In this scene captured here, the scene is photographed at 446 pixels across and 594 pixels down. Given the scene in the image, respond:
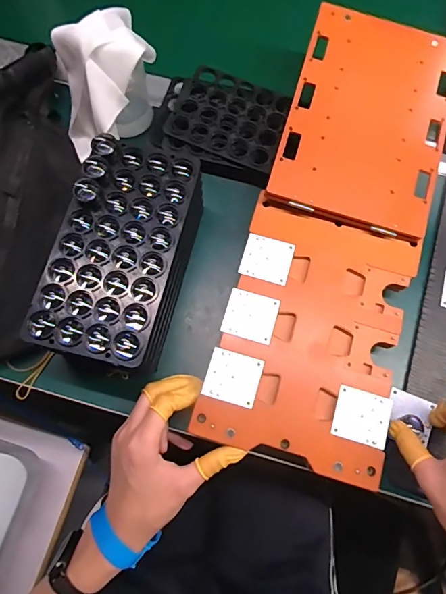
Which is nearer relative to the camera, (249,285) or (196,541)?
(249,285)

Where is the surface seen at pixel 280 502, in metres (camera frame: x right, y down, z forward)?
(0.066, 0.236, 0.466)

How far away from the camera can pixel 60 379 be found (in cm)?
40.6

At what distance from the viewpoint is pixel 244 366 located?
373 millimetres

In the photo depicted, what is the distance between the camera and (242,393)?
0.37m

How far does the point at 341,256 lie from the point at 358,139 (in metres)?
0.12

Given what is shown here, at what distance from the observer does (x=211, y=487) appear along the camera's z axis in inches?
19.56

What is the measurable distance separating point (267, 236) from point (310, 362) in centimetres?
13.1

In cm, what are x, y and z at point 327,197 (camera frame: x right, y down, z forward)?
(10.2, -9.8, 39.8)

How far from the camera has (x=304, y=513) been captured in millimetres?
468

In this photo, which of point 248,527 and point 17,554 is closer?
point 248,527

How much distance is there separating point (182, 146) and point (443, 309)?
1.066 ft

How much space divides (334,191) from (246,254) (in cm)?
10.6

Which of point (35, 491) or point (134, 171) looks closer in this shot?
point (134, 171)

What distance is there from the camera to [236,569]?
1.484 feet

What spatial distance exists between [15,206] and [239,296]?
259 millimetres

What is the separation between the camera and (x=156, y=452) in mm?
344

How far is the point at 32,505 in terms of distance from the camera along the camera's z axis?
1.721 feet

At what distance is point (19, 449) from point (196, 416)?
0.31 meters

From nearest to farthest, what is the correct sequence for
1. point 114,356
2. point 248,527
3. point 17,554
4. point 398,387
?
point 114,356, point 398,387, point 248,527, point 17,554

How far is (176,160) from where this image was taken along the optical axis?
1.217 feet

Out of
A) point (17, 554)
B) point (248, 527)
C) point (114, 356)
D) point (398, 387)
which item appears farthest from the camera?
point (17, 554)

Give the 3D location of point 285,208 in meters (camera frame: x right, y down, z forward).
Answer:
(0.064, -0.090, 0.416)
